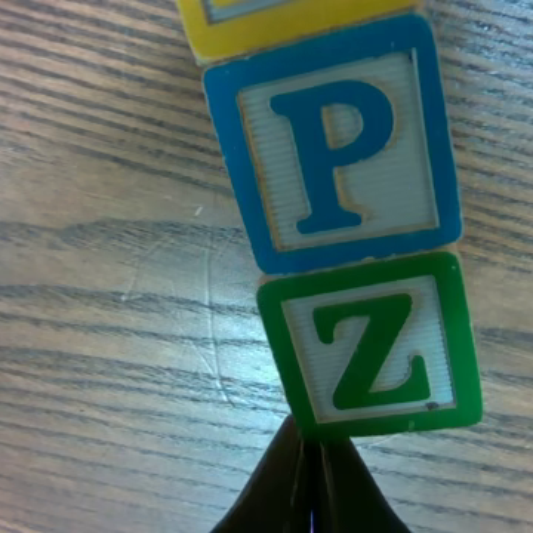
If you index the photo as a matrix with rows counted from the top, does the green block @ x=367, y=323 sit in an earlier row than the yellow block @ x=233, y=27? Format: JSON
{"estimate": "no"}
Were the yellow block @ x=233, y=27 and the green block @ x=367, y=323 swapped, would the camera then see the yellow block @ x=233, y=27 to the left or right of the green block @ x=367, y=323? Format: JSON
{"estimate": "right"}
Between the yellow block @ x=233, y=27 and the green block @ x=367, y=323, which has the smaller pixel column number, counting from the image's left edge: the green block @ x=367, y=323 or the yellow block @ x=233, y=27? Format: JSON
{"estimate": "the yellow block"}
